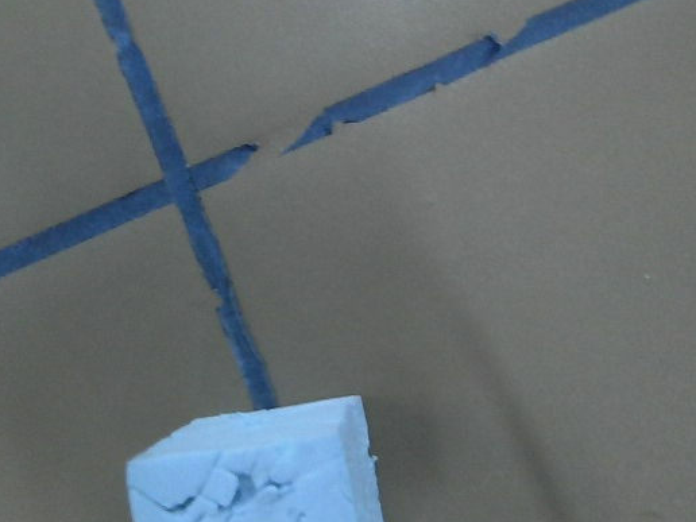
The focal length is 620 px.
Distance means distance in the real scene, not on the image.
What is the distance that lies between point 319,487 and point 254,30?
165mm

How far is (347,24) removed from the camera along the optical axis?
23.1 centimetres

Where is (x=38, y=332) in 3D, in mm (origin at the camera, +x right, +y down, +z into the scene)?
(-117, 27, 231)

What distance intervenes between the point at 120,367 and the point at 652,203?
7.80 inches

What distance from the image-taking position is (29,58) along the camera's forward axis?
0.781 ft

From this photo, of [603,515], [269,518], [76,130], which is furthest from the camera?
[76,130]

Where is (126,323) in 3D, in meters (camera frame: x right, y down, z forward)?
(-0.082, 0.023, 0.229)

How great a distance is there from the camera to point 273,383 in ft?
0.733

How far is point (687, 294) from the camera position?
8.53 inches

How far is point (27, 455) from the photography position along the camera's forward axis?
0.228 metres

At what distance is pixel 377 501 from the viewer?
204 millimetres

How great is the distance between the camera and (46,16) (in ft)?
0.783

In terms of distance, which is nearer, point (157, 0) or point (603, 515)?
point (603, 515)

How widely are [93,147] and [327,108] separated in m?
0.090

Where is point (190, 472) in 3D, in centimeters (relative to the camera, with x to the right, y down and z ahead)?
(-4.0, 5.4, 15.9)

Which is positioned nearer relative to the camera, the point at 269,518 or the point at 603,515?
the point at 269,518

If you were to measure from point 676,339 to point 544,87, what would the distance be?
0.098m

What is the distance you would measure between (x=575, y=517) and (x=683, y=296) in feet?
0.273

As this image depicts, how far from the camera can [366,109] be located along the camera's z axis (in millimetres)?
228

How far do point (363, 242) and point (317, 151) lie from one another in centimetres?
3.7

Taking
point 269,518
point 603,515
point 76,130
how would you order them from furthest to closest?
point 76,130
point 603,515
point 269,518

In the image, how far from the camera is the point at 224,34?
0.233 meters

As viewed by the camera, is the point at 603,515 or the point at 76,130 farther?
the point at 76,130
